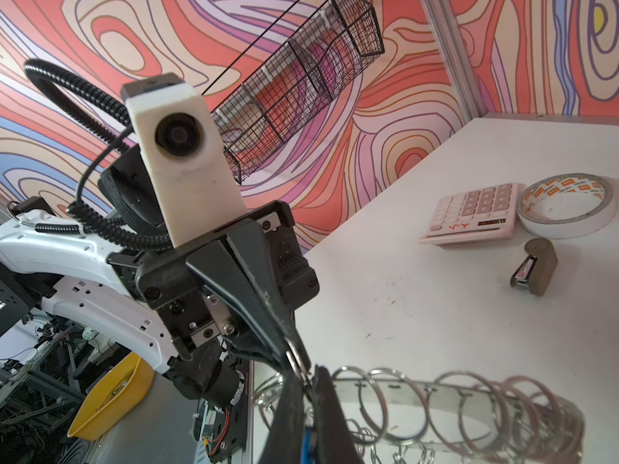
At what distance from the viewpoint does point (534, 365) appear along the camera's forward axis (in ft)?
0.889

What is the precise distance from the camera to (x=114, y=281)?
26.7 centimetres

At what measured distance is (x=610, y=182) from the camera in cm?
35.3

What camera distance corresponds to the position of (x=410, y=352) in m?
0.354

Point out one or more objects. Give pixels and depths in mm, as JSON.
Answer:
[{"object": "blue tag", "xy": [308, 443], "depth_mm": 67}]

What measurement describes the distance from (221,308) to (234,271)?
3.3cm

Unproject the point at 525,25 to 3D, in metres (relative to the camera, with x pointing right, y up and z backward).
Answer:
(0.377, 0.339, -0.476)

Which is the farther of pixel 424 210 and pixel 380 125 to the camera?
pixel 380 125

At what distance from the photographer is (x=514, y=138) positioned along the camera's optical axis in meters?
0.521

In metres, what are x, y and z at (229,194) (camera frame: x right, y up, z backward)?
(-0.051, 0.022, -0.164)

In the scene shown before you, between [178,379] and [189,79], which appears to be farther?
[189,79]

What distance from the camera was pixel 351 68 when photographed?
1.889 ft

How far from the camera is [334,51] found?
1.852 ft

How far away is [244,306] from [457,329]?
322mm

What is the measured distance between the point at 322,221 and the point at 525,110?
0.502 metres

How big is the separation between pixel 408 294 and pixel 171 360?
1.260ft

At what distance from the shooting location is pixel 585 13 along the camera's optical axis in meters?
0.397

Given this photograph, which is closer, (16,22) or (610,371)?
(610,371)
